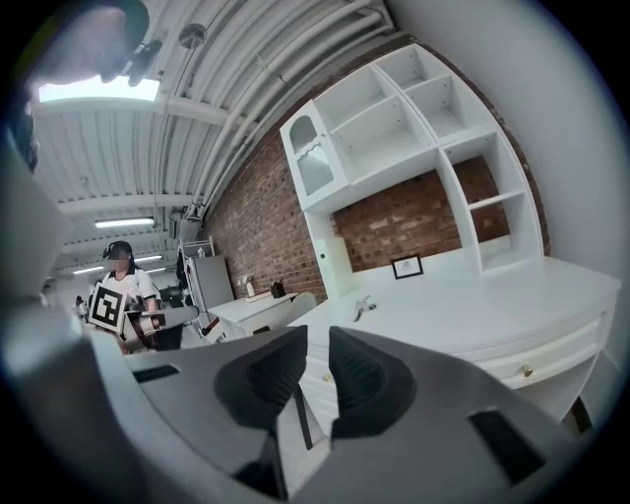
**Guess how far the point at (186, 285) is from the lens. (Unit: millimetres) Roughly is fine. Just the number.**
2360

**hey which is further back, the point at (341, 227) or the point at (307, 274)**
point at (307, 274)

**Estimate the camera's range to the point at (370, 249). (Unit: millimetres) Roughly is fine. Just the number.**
933

